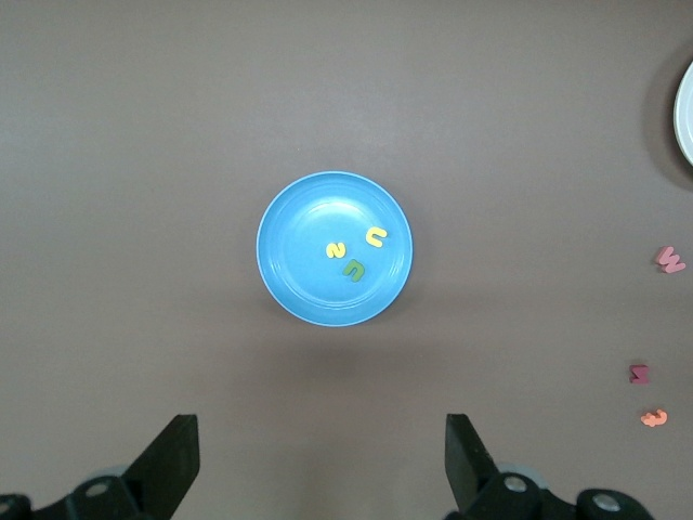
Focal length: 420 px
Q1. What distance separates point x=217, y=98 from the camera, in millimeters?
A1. 531mm

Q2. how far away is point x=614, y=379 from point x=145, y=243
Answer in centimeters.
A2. 66.3cm

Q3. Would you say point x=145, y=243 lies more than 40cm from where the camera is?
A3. yes

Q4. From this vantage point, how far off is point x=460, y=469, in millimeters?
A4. 129mm

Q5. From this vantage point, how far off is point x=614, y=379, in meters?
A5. 0.569m

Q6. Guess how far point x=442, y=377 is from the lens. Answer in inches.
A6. 22.6in

